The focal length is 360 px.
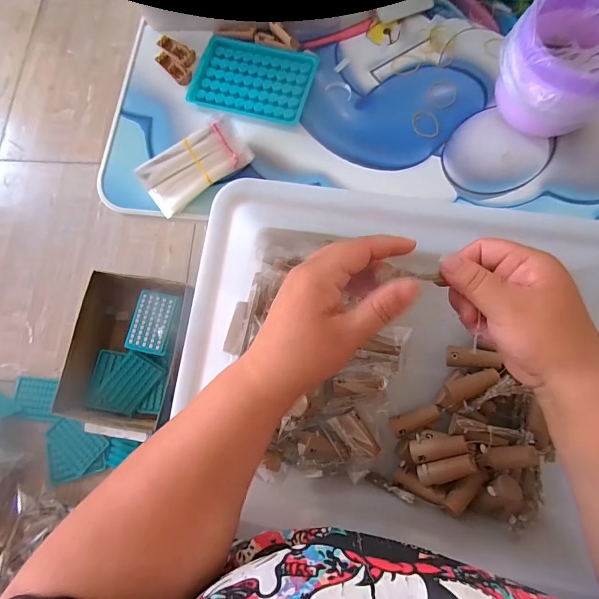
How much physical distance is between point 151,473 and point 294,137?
1.133 ft

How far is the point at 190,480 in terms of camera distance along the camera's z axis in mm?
228

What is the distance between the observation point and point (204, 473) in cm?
23.1

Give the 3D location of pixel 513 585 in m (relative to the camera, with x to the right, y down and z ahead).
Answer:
(0.122, 0.164, 0.207)

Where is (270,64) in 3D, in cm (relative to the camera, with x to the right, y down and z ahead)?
(-3.3, -27.3, 42.0)

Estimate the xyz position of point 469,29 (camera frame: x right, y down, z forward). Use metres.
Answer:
(0.197, -0.314, 0.419)

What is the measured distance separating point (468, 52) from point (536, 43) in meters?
0.127

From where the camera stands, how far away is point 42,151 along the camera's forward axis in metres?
1.079

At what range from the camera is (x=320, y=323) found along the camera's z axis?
0.222 metres

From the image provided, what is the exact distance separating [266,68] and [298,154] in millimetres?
119

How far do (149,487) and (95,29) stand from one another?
5.160 feet

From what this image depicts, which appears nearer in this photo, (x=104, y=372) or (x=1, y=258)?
(x=104, y=372)

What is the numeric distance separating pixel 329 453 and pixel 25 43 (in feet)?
5.243

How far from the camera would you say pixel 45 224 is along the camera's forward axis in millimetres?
1019

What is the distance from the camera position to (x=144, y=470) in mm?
236

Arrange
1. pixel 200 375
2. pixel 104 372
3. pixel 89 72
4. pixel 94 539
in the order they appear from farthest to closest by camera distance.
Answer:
pixel 89 72 > pixel 104 372 > pixel 200 375 > pixel 94 539

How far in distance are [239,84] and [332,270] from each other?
0.309 meters

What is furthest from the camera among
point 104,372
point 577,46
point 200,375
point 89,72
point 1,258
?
point 89,72

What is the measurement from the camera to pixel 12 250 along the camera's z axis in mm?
1012

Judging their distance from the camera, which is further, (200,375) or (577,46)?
(577,46)

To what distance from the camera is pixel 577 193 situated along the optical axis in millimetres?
365

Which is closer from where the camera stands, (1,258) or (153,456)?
(153,456)

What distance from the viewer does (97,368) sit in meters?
0.846
